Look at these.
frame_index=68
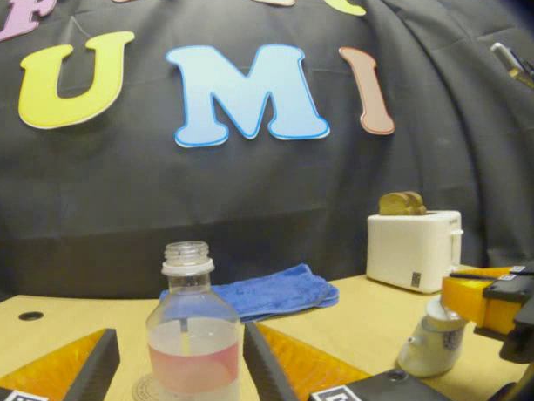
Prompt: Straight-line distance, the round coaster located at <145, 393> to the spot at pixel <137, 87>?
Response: around 26.9 inches

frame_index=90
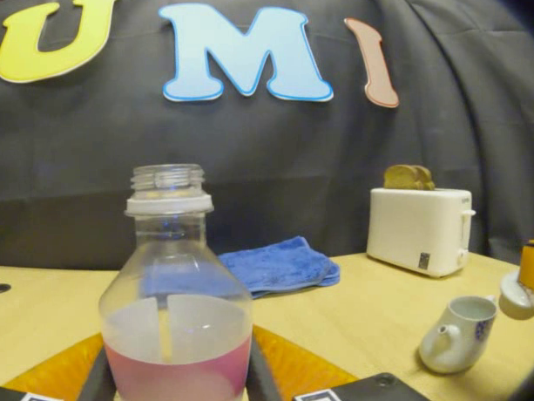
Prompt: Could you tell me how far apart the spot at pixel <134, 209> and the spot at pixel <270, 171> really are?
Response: around 19.0 inches

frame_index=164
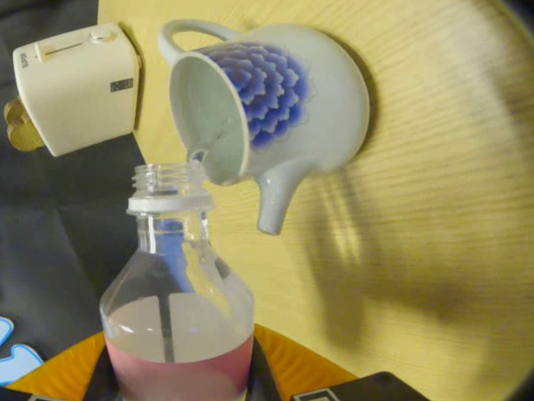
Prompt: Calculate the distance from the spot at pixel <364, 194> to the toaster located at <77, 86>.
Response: around 13.2 inches

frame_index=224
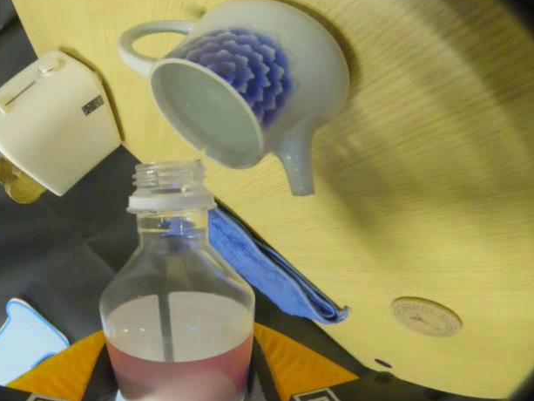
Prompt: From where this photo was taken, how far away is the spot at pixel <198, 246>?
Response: around 3.9 inches

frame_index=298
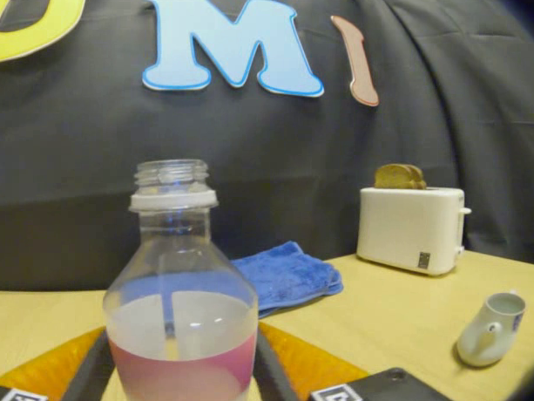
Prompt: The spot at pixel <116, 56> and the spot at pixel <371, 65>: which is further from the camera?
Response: the spot at pixel <371, 65>

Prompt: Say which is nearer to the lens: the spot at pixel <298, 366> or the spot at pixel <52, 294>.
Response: the spot at pixel <298, 366>

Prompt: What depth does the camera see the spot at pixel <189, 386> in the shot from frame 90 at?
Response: around 3.1 inches

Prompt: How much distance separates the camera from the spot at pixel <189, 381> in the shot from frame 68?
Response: around 5.2 inches

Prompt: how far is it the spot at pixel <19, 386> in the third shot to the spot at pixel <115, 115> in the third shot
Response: around 16.7 inches

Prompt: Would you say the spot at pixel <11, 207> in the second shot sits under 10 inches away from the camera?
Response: no

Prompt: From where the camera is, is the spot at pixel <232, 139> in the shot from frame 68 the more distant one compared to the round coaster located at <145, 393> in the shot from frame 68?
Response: yes

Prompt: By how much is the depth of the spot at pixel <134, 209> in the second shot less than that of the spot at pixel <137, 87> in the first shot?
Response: 18.6 inches

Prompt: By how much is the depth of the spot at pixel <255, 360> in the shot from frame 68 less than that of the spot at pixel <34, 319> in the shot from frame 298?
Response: 5.3 inches

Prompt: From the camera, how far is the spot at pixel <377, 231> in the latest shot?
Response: around 21.9 inches

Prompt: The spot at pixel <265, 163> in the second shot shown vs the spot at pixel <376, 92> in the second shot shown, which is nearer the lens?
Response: the spot at pixel <265, 163> in the second shot shown

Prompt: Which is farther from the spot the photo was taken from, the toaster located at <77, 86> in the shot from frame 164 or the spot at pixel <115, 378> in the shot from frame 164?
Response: the toaster located at <77, 86> in the shot from frame 164

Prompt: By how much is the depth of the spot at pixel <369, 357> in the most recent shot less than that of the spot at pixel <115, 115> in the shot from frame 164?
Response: 4.9 inches

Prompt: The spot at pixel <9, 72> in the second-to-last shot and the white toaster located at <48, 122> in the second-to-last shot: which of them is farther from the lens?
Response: the spot at pixel <9, 72> in the second-to-last shot

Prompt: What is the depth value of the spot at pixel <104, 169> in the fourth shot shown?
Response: around 18.4 inches

